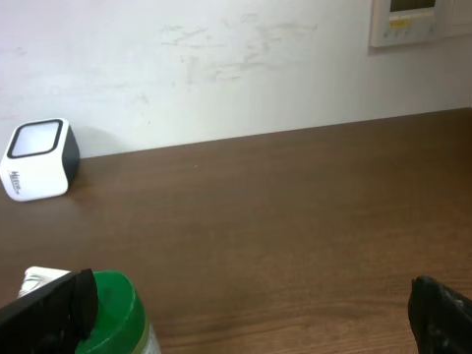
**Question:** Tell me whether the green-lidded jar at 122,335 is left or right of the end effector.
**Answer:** Left

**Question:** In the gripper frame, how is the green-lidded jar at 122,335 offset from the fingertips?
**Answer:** Left: 7.3 cm, then down: 9.4 cm, then forward: 6.0 cm

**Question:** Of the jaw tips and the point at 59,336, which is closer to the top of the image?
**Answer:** The jaw tips

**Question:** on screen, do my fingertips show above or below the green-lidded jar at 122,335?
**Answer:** Above

